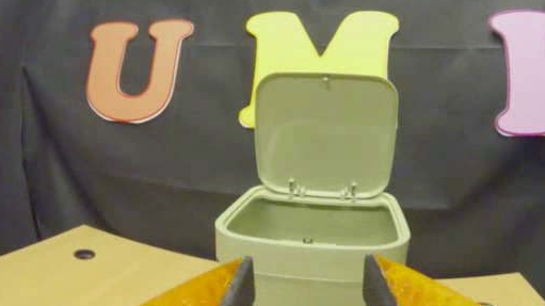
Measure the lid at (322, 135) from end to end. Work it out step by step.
Real size ≈ 19.9 cm
Edges: (255, 132), (395, 139)
Size in the image = √((395 - 255)² + (139 - 132)²) = 140 px
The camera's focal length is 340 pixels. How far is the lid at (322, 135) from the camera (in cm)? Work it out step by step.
Depth = focal length · real size / size in the image = 340 · 19.9 / 140 = 48.3 cm
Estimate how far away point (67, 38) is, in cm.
79.9
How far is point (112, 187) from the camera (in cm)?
77.9
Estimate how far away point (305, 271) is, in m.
0.296
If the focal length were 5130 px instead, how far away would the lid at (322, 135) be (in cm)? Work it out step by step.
Depth = focal length · real size / size in the image = 5130 · 19.9 / 140 = 729.2 cm
